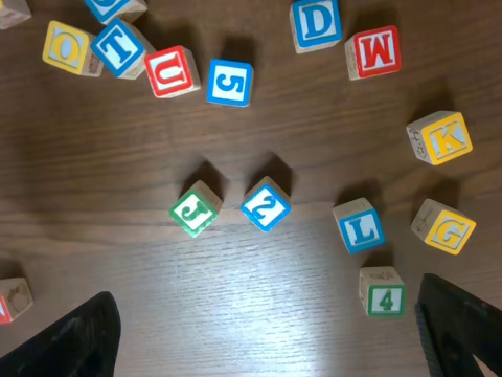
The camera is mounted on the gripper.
claw tip to the block at 438,132 distance: 8 inches
